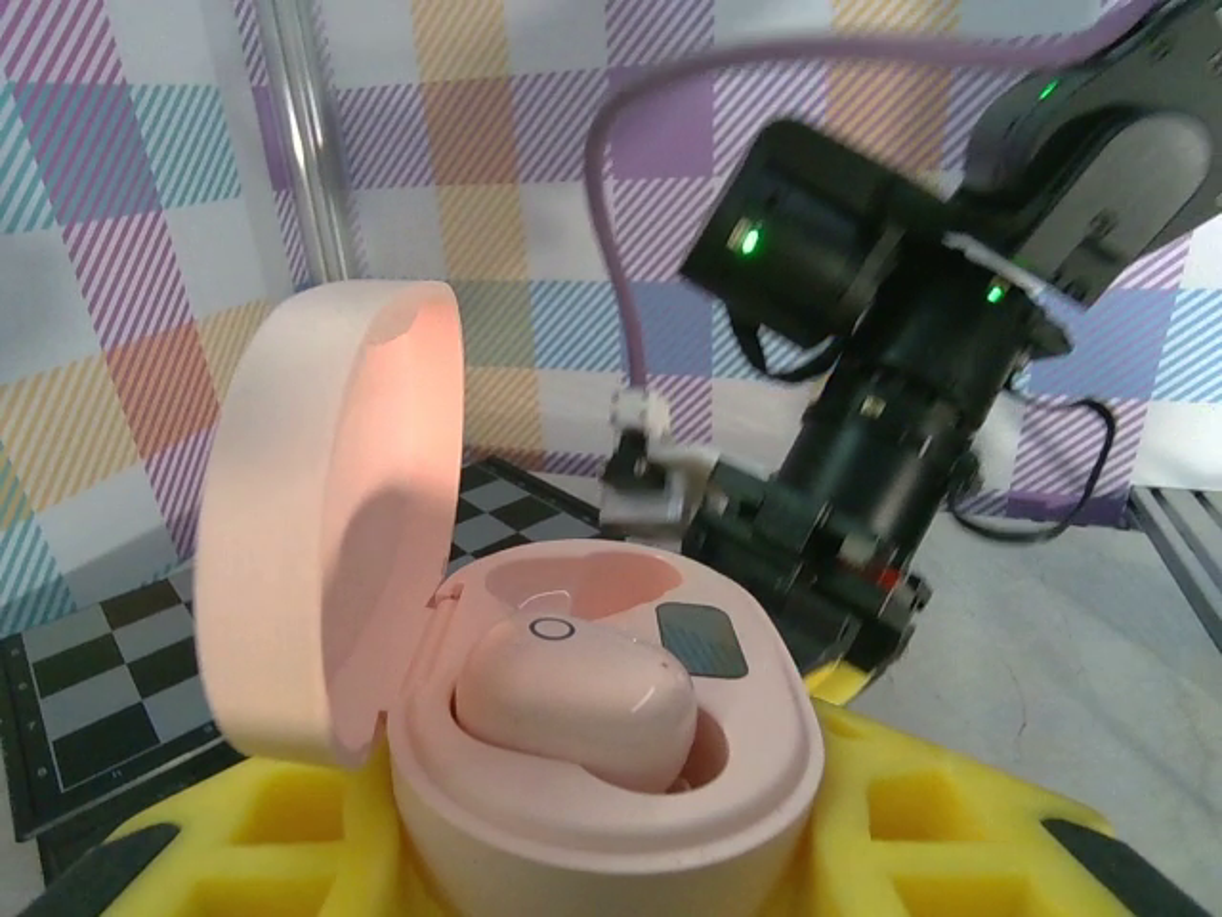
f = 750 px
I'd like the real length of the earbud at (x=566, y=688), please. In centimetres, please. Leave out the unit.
2.0
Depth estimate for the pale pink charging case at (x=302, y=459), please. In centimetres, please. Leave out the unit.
5.0
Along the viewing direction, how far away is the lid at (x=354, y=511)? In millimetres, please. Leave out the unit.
80
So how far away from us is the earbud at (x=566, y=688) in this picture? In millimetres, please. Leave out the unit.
61
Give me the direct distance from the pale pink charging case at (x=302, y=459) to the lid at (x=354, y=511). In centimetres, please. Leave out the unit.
3.1
